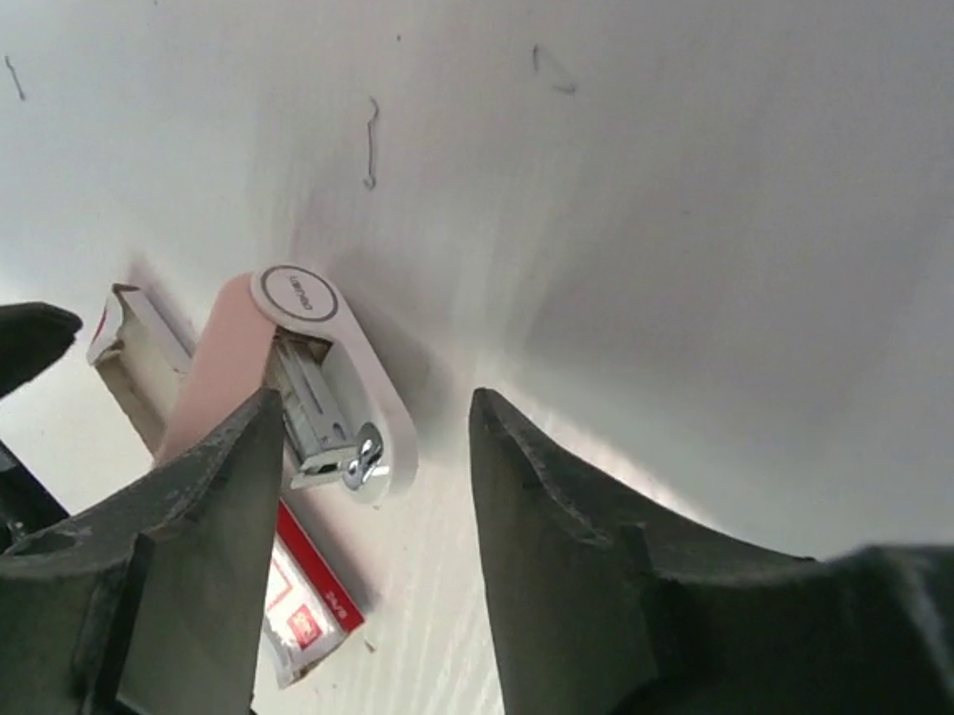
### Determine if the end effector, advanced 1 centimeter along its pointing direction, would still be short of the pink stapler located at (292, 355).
yes

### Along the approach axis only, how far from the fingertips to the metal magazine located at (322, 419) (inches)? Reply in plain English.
The gripper's remaining advance to be level with the metal magazine located at (322, 419) is 0.2 inches.

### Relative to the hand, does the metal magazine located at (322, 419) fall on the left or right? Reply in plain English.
To center on the metal magazine located at (322, 419), the arm must translate left.

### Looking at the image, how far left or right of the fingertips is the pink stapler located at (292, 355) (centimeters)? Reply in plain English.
The side offset from the fingertips to the pink stapler located at (292, 355) works out to 2.0 centimeters to the left.

